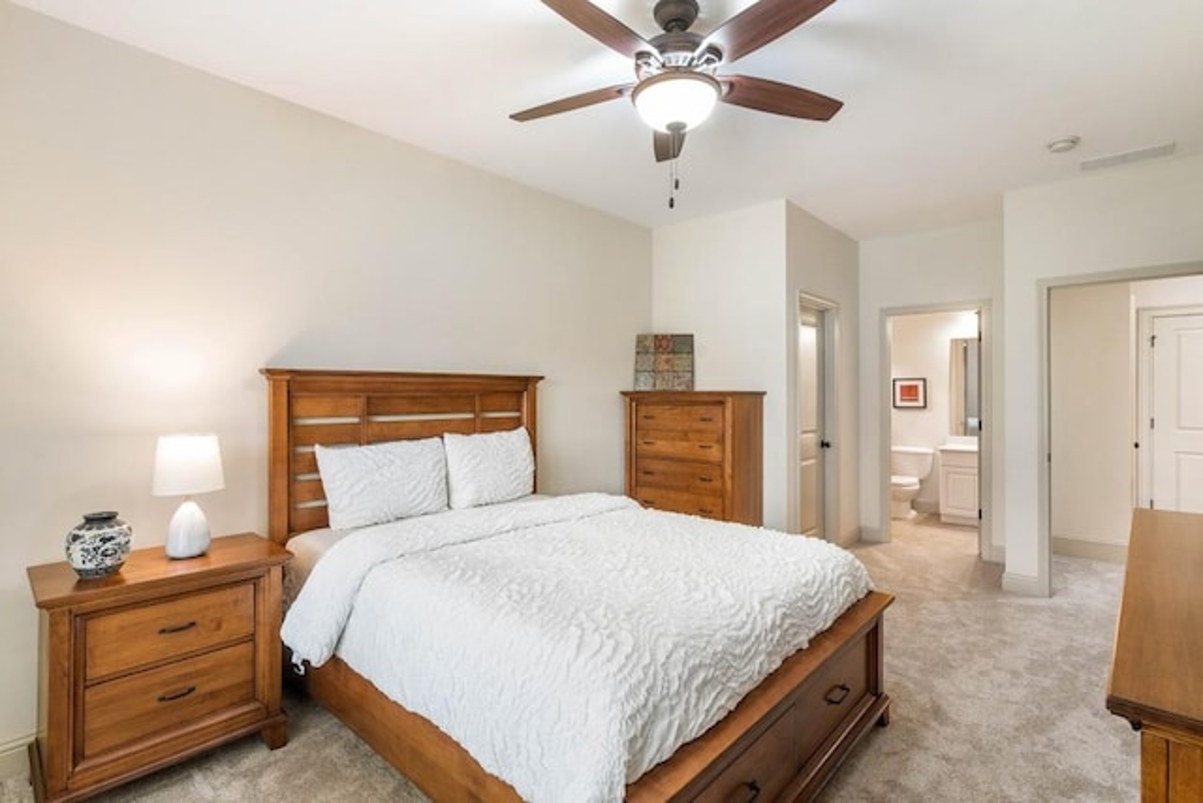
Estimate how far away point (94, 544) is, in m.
1.959
